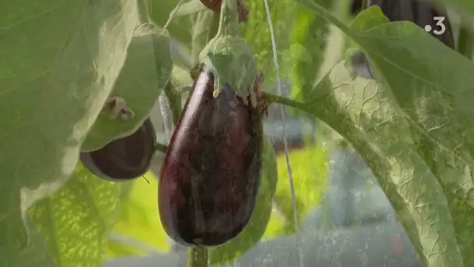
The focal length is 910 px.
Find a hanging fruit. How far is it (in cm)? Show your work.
Location: (123, 155)
Edge pixels: (90, 171), (155, 140)
Size in pixels = sqrt((155 - 90)^2 + (171 - 140)^2) = 72 px
Actual size ≈ 7.5 cm
Depth = focal length * actual size / size in pixels = 910 * 7.5 / 72 = 94.8 cm
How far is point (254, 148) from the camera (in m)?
0.857
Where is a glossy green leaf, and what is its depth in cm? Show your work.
Location: (136, 85)
Edge pixels: (97, 149), (164, 32)
Size in pixels = sqrt((164 - 97)^2 + (149 - 32)^2) = 135 px
Actual size ≈ 12.1 cm
Depth = focal length * actual size / size in pixels = 910 * 12.1 / 135 = 81.6 cm
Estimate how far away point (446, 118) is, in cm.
89.6
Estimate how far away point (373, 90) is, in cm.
92.0
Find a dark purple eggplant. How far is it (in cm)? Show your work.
Location: (211, 167)
Edge pixels: (197, 245), (225, 86)
Size in pixels = sqrt((225 - 197)^2 + (245 - 86)^2) = 161 px
Actual size ≈ 15.0 cm
Depth = focal length * actual size / size in pixels = 910 * 15.0 / 161 = 84.8 cm
